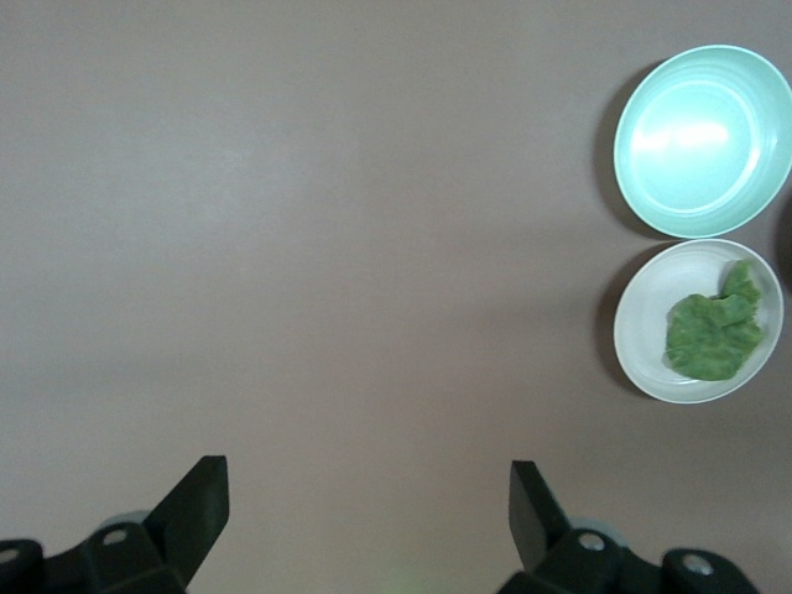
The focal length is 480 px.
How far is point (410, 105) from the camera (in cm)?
52.0
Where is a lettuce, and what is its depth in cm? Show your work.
Location: (712, 334)
Endpoints: (670, 364), (759, 301)
Size in pixels = sqrt((759 - 670)^2 + (364 - 301)^2) = 109 px
True size: about 12.1 cm
Distance = focal length * true size / size in pixels = 480 * 12.1 / 109 = 53.3 cm
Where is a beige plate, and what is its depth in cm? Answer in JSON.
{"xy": [641, 353], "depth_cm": 57.7}
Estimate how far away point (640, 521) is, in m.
0.632
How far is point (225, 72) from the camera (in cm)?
50.9
